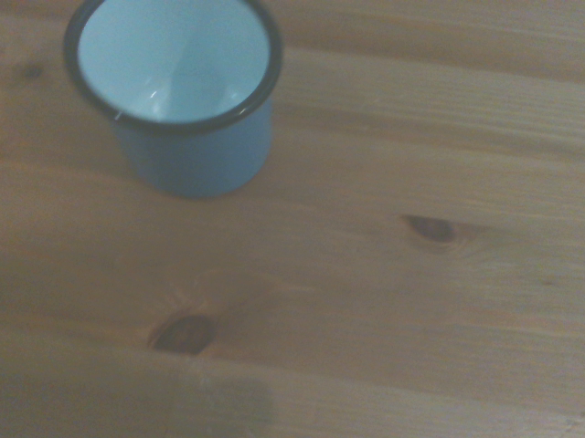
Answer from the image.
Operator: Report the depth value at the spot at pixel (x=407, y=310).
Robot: 27.6 cm
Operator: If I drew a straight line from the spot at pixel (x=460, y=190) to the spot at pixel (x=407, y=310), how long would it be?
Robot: 7.7 cm
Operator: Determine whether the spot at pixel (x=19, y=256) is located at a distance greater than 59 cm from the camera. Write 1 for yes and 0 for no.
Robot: 0
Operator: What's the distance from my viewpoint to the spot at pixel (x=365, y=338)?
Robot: 26.9 cm
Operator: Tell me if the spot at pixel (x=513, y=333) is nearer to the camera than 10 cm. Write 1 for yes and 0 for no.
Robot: 0
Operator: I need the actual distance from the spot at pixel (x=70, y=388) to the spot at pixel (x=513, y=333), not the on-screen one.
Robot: 21.0 cm
